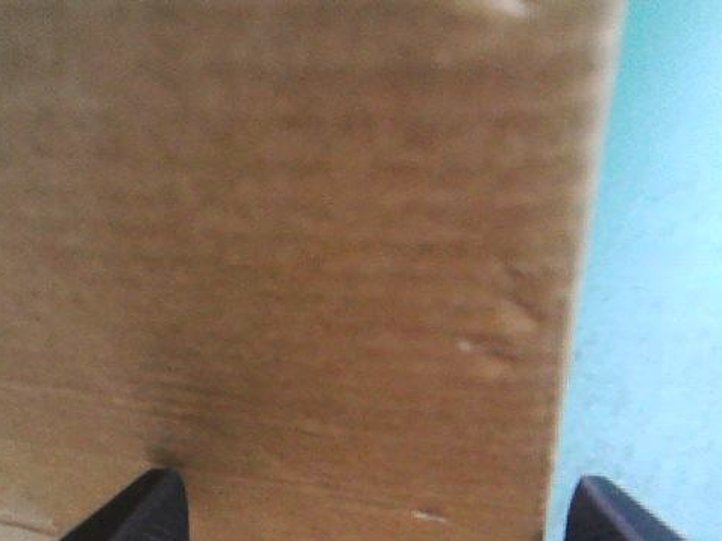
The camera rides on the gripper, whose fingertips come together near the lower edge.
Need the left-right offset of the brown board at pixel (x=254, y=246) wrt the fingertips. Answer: left: 1.3 cm
